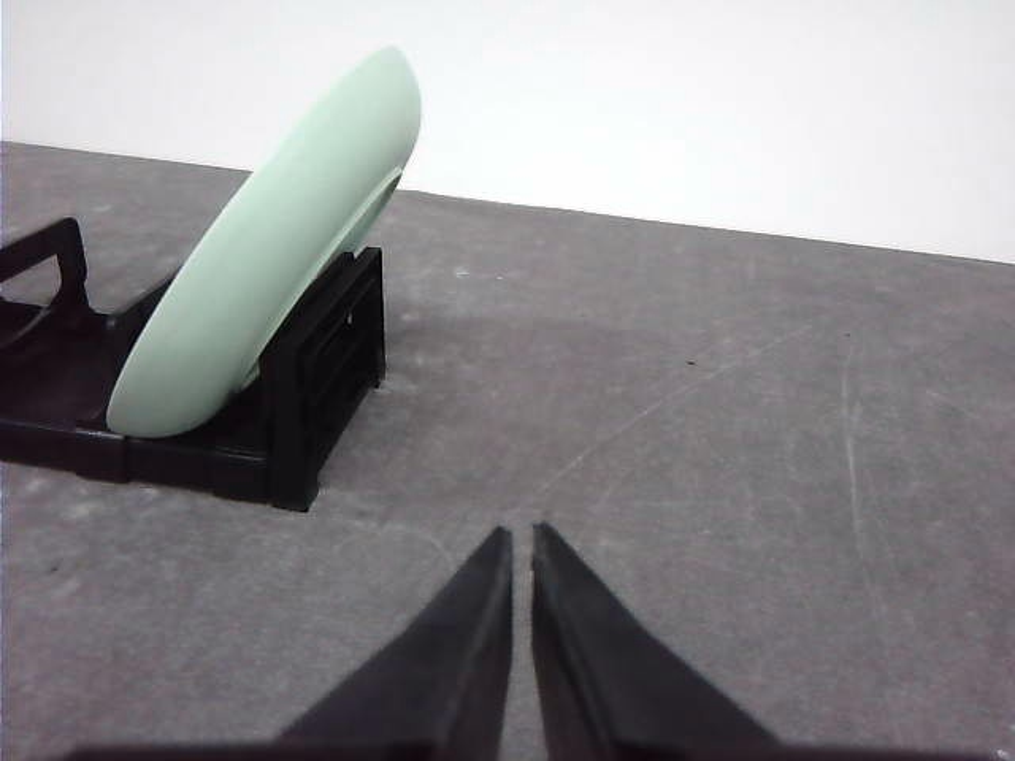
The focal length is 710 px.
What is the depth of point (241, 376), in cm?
26.5
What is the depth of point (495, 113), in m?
0.666
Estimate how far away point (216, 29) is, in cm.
66.1
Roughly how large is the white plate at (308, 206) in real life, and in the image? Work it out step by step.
True size ≈ 17.2 cm
Opposite edges: (123, 433), (413, 78)
Size in the image = sqrt((413 - 123)^2 + (433 - 78)^2) = 458 px
